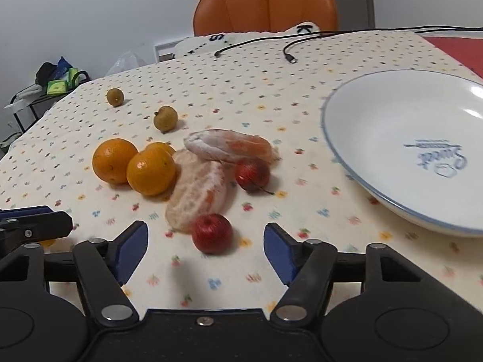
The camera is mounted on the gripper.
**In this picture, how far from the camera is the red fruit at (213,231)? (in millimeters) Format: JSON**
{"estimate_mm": 175}

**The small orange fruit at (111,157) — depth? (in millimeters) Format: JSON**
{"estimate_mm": 245}

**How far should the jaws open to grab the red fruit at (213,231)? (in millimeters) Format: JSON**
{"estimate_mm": 25}

